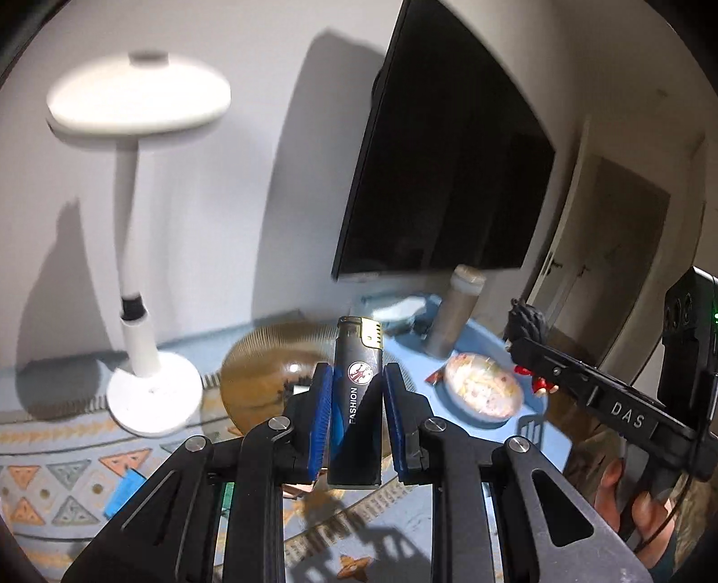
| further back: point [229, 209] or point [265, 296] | point [265, 296] |
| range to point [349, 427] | 103 millimetres |
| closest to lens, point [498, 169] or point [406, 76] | point [406, 76] |
